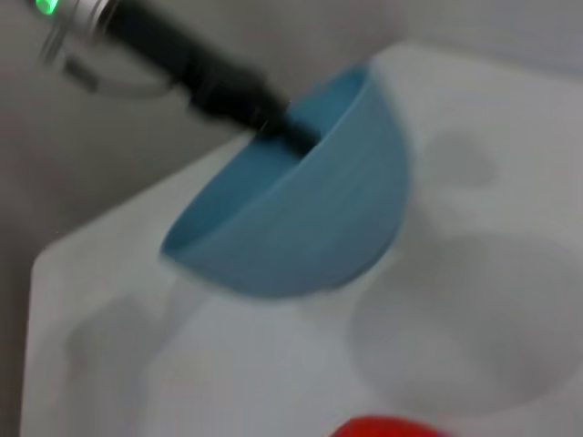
**Which is farther away in this picture, the spot at [526, 337] or the spot at [464, 128]?**
the spot at [464, 128]

**Distance, the spot at [526, 337] to the spot at [496, 363]? Answer in centimetres.**
2.4 centimeters

**Which sits closer to the camera, the spot at [496, 363] or the spot at [394, 55], in this frame?**
the spot at [496, 363]

**Estimate depth: the spot at [568, 227]. Answer in centimetres.**
36.8 centimeters

**Where along the depth axis is the spot at [207, 308], counting from the camera? Answer in centimetres.**
45.8 centimeters

**Judge whether the spot at [273, 382] lies more than 80 centimeters away from the camera.**
nope

